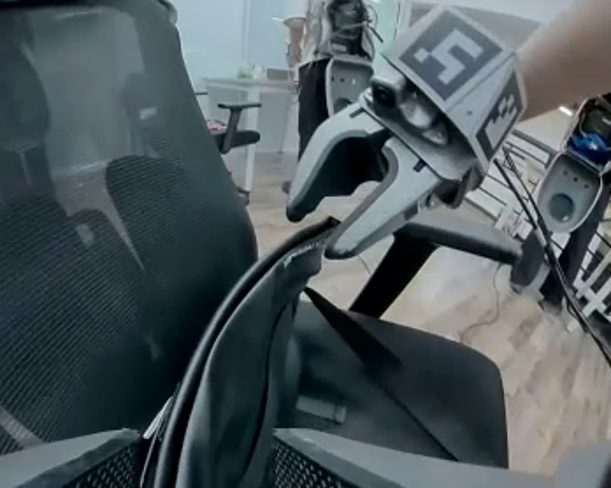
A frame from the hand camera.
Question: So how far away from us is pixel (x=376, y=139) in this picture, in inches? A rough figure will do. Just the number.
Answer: 9

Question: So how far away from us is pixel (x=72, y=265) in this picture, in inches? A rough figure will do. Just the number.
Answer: 6

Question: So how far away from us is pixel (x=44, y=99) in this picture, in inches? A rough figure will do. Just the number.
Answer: 6

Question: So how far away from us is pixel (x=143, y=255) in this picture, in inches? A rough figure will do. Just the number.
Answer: 9

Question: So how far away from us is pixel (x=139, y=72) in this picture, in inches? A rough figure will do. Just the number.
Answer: 10

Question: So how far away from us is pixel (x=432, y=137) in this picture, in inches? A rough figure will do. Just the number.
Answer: 8

